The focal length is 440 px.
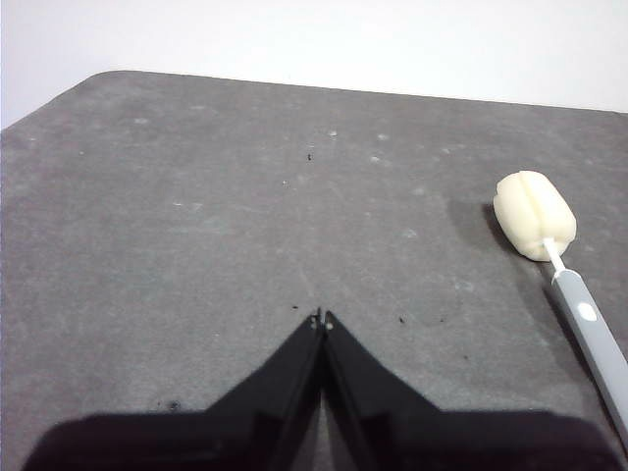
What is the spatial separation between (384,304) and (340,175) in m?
0.20

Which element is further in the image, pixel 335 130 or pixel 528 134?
pixel 528 134

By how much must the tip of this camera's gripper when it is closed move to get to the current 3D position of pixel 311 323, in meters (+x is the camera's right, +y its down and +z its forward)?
(-0.003, -0.003, -0.012)

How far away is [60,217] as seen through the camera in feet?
1.18

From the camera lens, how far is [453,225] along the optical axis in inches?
16.02

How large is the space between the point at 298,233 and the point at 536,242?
0.19 meters

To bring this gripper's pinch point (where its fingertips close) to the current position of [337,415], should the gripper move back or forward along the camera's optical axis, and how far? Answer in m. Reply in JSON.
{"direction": "back", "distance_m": 0.035}

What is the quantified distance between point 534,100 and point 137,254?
673 mm

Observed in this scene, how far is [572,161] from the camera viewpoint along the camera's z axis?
0.56 meters

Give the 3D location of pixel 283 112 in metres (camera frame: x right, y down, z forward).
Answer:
(-0.053, -0.169, 0.609)

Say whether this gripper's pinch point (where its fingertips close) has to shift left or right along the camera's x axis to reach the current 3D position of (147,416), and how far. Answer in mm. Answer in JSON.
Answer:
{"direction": "left", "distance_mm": 22}

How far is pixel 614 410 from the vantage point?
250mm

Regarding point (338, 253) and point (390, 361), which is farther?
point (338, 253)

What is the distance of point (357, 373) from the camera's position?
0.305ft

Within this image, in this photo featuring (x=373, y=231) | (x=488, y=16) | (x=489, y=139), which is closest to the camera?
(x=373, y=231)

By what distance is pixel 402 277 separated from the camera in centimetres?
33.8

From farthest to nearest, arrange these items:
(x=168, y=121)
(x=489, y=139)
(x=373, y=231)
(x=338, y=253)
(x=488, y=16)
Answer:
(x=488, y=16) → (x=489, y=139) → (x=168, y=121) → (x=373, y=231) → (x=338, y=253)

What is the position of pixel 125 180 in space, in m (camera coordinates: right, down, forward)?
(-0.184, -0.053, 0.420)

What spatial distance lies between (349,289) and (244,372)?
100 mm

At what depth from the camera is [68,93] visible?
59.3 centimetres

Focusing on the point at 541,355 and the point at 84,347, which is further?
the point at 541,355

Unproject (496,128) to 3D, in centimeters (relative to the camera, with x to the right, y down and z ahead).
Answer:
(24.5, -15.3, 63.0)

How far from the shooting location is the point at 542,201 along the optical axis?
1.215 feet

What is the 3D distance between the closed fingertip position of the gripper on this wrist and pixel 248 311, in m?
0.17

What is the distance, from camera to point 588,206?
460mm

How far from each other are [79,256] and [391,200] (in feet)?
0.89

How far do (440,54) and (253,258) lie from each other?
0.52m
